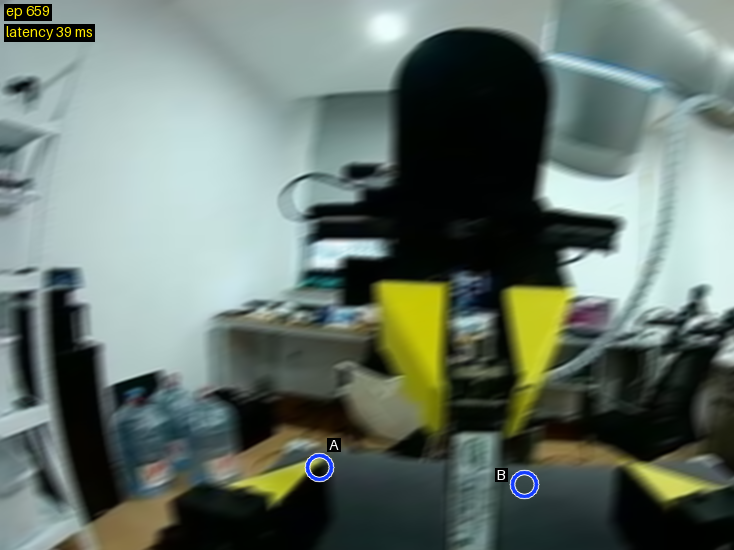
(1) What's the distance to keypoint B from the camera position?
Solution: It's 0.45 meters away.
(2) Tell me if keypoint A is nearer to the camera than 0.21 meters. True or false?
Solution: true
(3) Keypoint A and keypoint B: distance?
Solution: About 0.46 meters.
